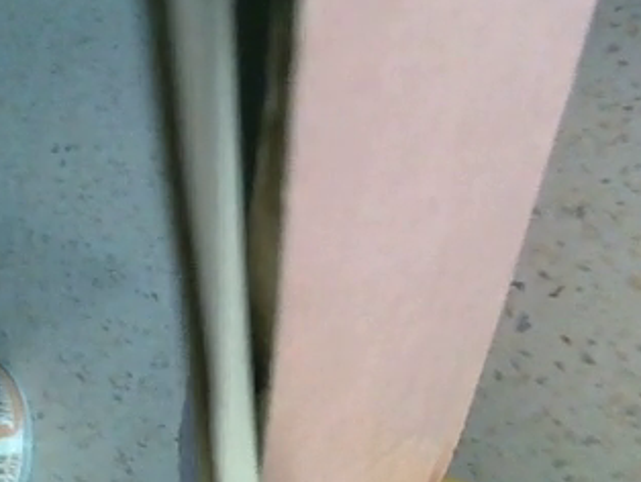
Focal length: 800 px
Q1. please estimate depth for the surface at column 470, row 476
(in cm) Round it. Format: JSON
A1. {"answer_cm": 21}

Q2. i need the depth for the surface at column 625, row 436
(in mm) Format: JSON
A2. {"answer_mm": 185}

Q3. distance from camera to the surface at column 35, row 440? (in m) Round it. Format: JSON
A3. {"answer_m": 0.32}

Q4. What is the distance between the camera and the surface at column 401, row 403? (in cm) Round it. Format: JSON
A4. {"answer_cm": 7}

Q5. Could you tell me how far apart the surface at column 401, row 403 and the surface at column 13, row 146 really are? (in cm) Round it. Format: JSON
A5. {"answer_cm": 33}

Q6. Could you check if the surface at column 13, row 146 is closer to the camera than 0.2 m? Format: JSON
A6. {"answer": false}

